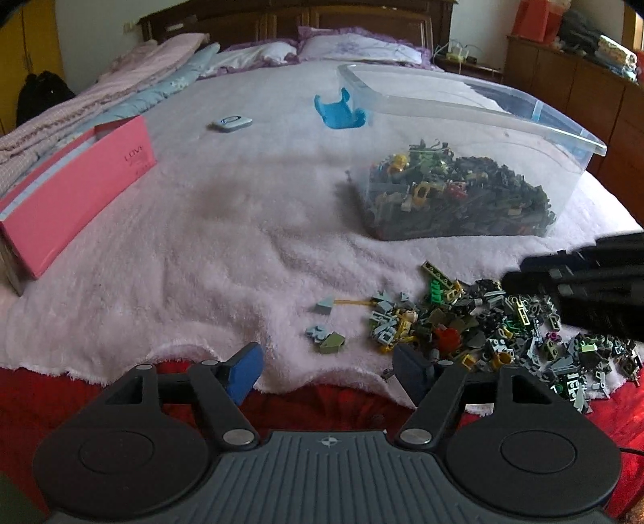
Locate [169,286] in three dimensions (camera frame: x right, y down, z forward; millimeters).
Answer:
(-143, 9, 243)

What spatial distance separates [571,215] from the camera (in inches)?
13.14

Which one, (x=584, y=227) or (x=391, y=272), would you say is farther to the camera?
(x=584, y=227)

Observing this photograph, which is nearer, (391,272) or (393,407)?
(393,407)

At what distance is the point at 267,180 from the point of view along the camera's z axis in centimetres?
36.3

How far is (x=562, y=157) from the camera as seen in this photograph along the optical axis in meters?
0.21

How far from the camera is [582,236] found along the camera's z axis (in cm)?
30.2

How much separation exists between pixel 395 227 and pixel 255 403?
0.20m

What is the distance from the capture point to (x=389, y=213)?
26.6 centimetres

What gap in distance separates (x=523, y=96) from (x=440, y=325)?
1.186 feet

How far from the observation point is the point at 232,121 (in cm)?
52.7

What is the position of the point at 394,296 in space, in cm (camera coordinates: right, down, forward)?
(5.3, 1.6, 24.0)

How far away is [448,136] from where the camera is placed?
205mm

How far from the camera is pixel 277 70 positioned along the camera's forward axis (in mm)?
1085

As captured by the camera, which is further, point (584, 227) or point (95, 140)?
point (95, 140)

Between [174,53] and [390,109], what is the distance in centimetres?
159.6

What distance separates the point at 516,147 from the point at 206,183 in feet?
1.19

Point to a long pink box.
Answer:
(73, 190)

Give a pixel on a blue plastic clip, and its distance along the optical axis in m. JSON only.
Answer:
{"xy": [340, 111], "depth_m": 0.235}

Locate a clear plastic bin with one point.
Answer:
(463, 161)
